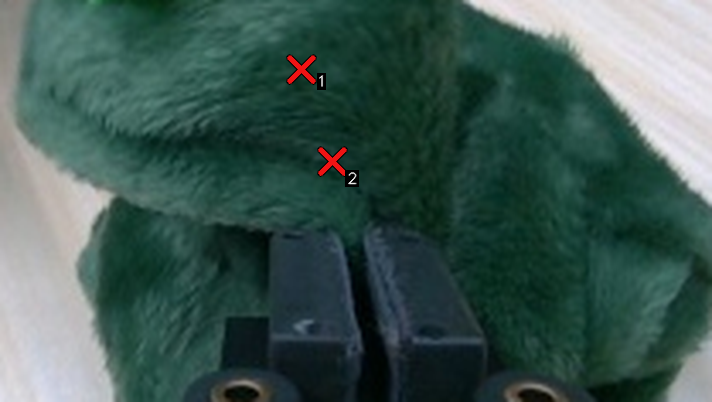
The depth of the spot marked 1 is 8.9 centimetres.
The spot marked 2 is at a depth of 9.3 centimetres.
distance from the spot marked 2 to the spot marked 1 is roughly 1.2 centimetres
